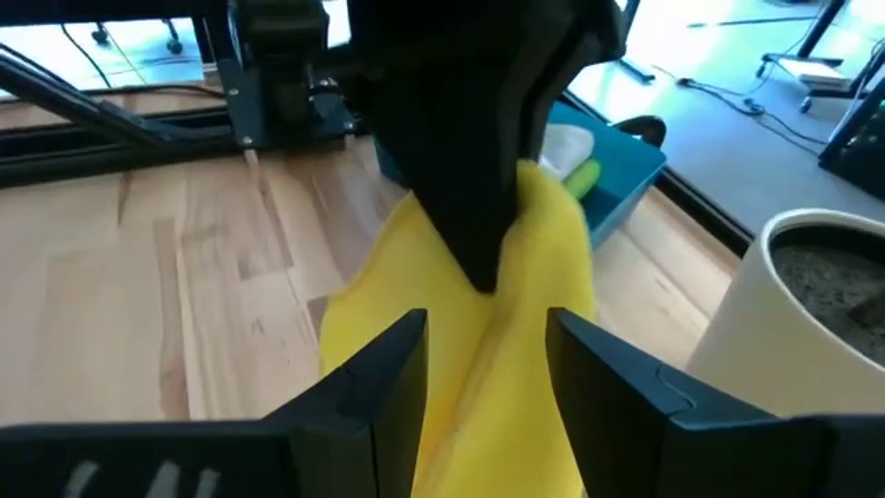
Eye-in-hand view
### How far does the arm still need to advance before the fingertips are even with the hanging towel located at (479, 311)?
1.1 in

